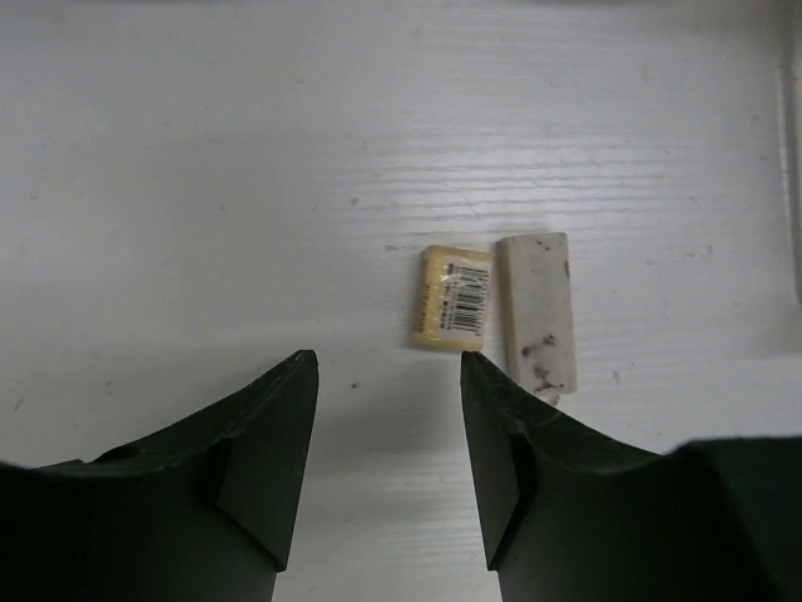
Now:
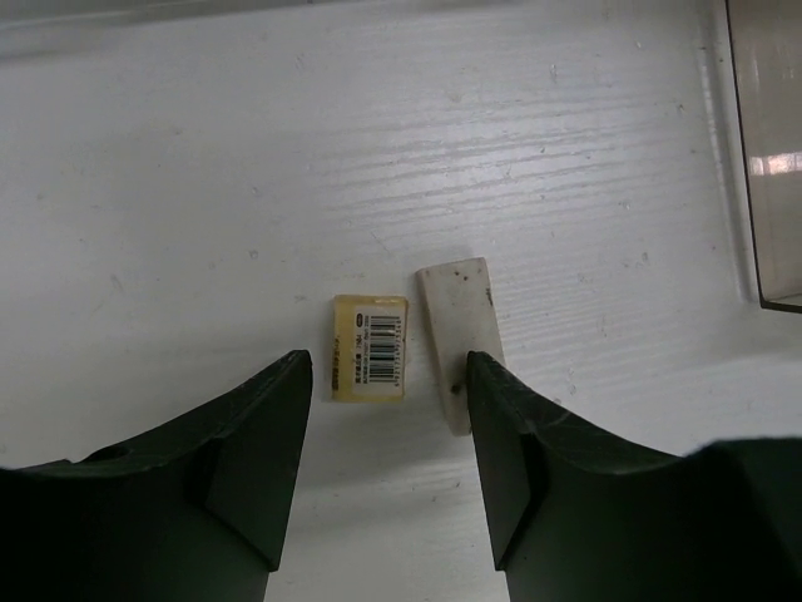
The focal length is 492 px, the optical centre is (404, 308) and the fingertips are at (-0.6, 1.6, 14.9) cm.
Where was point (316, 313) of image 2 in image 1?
[406, 262]
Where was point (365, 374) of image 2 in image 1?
[449, 321]
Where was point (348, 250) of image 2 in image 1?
[442, 208]
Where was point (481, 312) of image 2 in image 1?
[557, 282]
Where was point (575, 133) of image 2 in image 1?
[658, 129]
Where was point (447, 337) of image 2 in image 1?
[524, 302]
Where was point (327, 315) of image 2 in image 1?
[418, 264]
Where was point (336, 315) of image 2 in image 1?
[429, 262]
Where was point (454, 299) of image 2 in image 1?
[534, 266]
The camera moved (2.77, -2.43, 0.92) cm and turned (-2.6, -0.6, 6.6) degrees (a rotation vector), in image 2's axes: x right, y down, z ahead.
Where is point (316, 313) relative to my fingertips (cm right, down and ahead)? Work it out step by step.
Match in image 1: (406, 262)
Lens distortion: small
Corrected for the turn = (406, 262) rotated by (2.6, 0.6, -6.6) degrees = (405, 239)
Disparity in x = 405 - 316 = 89 px
Pixels from centre = 405 - 404 = 1 px
Depth = (focal length · move right - pixels from centre · move ahead) / disparity = (492 · 2.77 - 1 · 0.92) / 89 = (1362.84 - 0.92) / 89 = 1361.92 / 89 = 15.3 cm
Right of the camera = (x - centre x) · depth / focal length = (316 - 404) · 15.3 / 492 = -2.7 cm
Down from the camera = (y - centre y) · depth / focal length = (313 - 308) · 15.3 / 492 = 0.2 cm
Offset = (right, down, depth) - fingertips = (-2.7, 0.2, 15.3) - (-0.6, 1.6, 14.9) = (-2.1, -1.4, 0.4) cm
Would the fingertips close on that exact spot? maybe
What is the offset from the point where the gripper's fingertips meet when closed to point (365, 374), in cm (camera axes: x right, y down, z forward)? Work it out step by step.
Match in image 1: (449, 321)
Lens distortion: small
Corrected for the turn = (449, 321) rotated by (2.6, 0.6, -6.6) degrees = (454, 293)
Disparity in x = 454 - 365 = 89 px
Pixels from centre = 454 - 404 = 50 px
Depth = (focal length · move right - pixels from centre · move ahead) / disparity = (492 · 2.77 - 50 · 0.92) / 89 = (1362.84 - 46) / 89 = 1316.84 / 89 = 14.8 cm
Right of the camera = (x - centre x) · depth / focal length = (365 - 404) · 14.8 / 492 = -1.2 cm
Down from the camera = (y - centre y) · depth / focal length = (374 - 308) · 14.8 / 492 = 2.0 cm
Offset = (right, down, depth) - fingertips = (-1.2, 2.0, 14.8) - (-0.6, 1.6, 14.9) = (-0.6, 0.4, -0.1) cm
Would the fingertips close on that exact spot? yes
